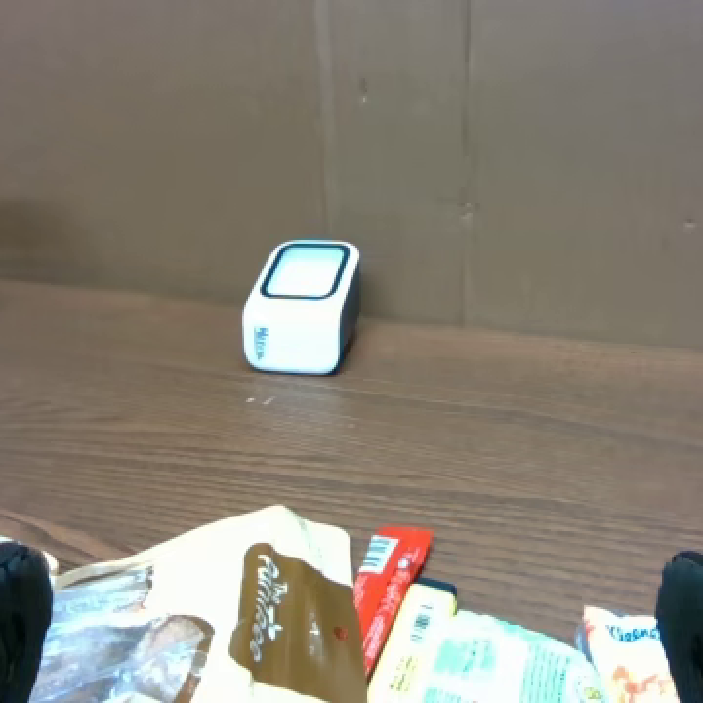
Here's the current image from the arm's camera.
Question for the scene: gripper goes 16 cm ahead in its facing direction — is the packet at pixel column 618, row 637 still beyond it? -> no
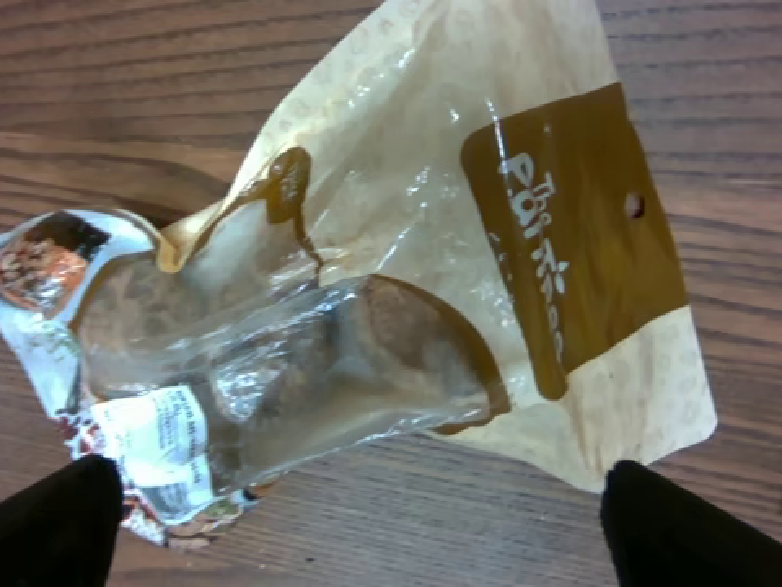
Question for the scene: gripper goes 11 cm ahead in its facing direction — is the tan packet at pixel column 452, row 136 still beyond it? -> no
